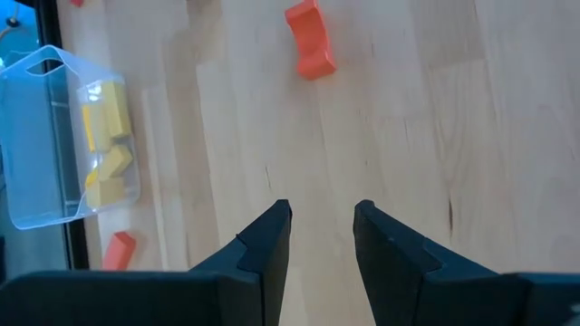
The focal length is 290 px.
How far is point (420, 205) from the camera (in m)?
0.250
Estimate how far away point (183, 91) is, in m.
0.354
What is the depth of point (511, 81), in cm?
22.6
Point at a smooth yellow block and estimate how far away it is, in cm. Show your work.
Location: (113, 95)
Endpoints: (111, 82), (120, 137)
Apparent size = sqrt((120 - 111)^2 + (137 - 82)^2) = 56 px
Physical size: about 7.4 cm
Depth = focal length * physical size / apparent size = 290 * 7.4 / 56 = 38.3 cm
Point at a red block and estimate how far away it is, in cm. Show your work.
Location: (123, 244)
Endpoints: (108, 248), (131, 257)
Apparent size = sqrt((131 - 108)^2 + (257 - 248)^2) = 25 px
Physical size: about 3.3 cm
Depth = focal length * physical size / apparent size = 290 * 3.3 / 25 = 38.3 cm
